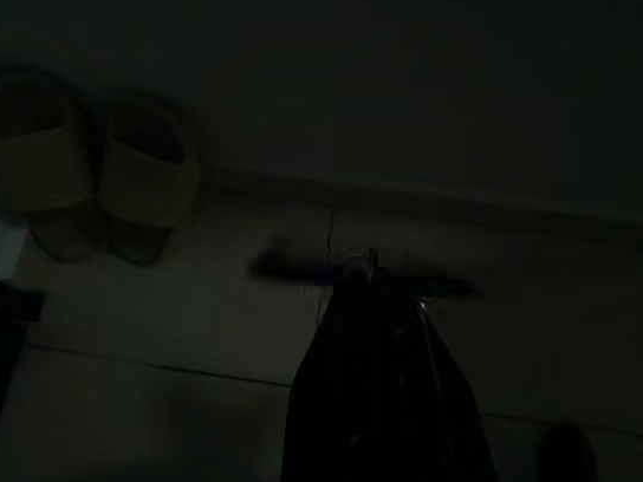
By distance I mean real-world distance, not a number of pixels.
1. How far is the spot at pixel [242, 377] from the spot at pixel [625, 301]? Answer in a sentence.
My estimate is 0.589 m.
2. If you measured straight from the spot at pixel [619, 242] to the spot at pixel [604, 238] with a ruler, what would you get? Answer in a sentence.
That's roughly 0.027 m.
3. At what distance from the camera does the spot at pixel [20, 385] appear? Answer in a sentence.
It's roughly 0.578 m from the lens.
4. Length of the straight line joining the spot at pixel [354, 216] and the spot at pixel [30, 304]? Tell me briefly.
Somewhere around 0.423 m.
